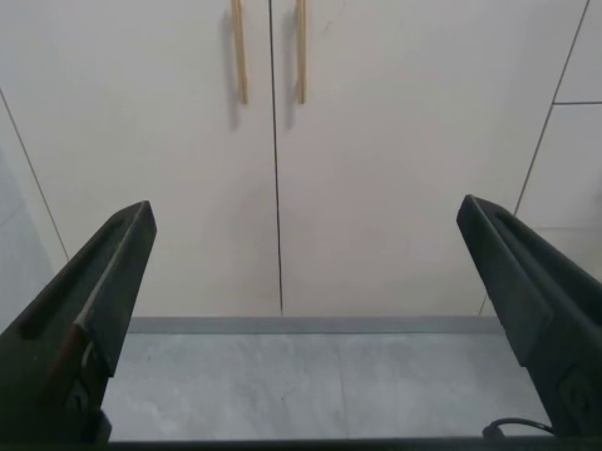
Now determine: pixel (409,226) or the cabinet doors near (274,149), which is farther from the camera?
Answer: Pixel (409,226).
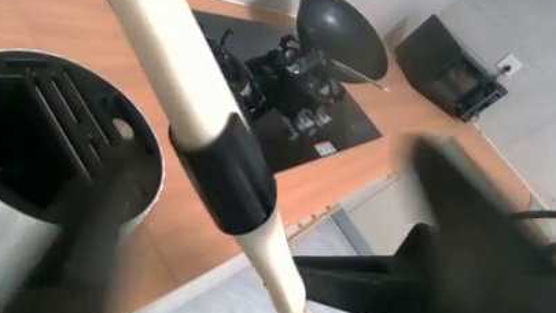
Now determine: pixel (153,268) or pixel (87,6), which is farther from the camera?
Answer: Pixel (87,6).
